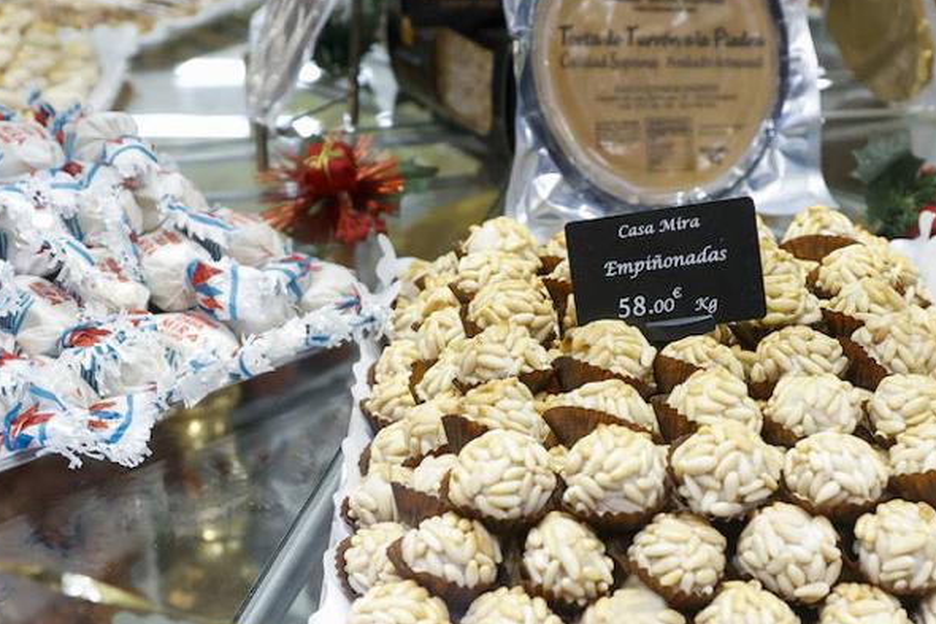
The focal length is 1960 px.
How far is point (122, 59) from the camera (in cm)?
123.3
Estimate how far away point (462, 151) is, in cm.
117.2
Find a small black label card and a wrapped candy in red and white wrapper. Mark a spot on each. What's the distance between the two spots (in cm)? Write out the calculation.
Small black label card: at (668, 267), depth ≈ 81.6 cm
Wrapped candy in red and white wrapper: at (226, 232), depth ≈ 93.6 cm
Offset in the image plane ≈ 20.9 cm
Depth offset = 93.6 - 81.6 = 12.0 cm
Straight-line distance = √(offset in the image plane² + depth offset²) = √(20.9² + 12.0²) = 24.1 cm
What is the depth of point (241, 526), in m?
0.809
